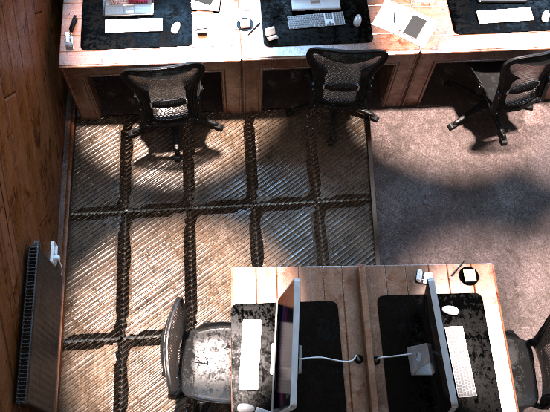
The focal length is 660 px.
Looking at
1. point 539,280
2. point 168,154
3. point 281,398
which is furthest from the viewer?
point 168,154

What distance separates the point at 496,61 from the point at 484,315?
2279mm

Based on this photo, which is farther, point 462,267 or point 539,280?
point 539,280

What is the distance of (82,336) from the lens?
15.8 ft

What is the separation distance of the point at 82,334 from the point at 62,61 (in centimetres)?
204

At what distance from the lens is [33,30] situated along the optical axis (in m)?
4.72

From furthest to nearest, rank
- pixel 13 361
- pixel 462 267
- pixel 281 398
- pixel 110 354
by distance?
pixel 110 354 → pixel 462 267 → pixel 13 361 → pixel 281 398

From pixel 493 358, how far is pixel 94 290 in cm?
288

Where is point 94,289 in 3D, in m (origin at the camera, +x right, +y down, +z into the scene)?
(-1.37, 0.63, 4.98)

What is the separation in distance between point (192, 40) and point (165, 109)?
0.57 metres

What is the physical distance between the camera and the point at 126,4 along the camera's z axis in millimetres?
5164

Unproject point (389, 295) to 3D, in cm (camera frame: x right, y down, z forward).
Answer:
(74, 58, 426)

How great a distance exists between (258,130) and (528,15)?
7.64 ft

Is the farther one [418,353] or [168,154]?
[168,154]

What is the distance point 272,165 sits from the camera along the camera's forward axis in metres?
5.48

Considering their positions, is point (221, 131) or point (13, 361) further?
point (221, 131)

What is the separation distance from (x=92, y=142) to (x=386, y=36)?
2.55 meters

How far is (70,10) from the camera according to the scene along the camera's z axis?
5153mm

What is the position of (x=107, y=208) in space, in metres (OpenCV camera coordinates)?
(-1.34, 0.02, 5.27)

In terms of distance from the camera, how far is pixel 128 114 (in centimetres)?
565

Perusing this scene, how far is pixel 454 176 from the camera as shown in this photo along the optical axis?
5.48 meters

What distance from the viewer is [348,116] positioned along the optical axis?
5702 millimetres

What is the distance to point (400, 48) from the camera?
16.7 feet
